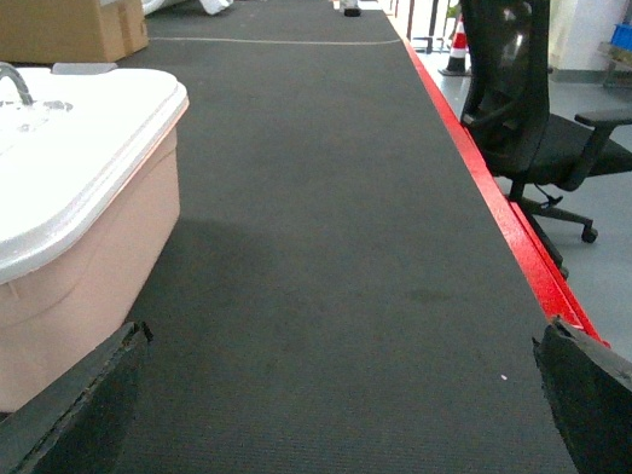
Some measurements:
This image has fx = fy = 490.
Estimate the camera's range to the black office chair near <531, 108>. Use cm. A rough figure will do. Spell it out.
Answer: one hundred fifty-five centimetres
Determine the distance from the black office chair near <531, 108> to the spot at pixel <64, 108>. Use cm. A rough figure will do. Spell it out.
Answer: one hundred forty-nine centimetres
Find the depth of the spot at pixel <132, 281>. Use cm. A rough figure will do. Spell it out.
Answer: forty centimetres
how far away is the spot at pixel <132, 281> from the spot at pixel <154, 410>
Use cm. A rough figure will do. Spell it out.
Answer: eleven centimetres
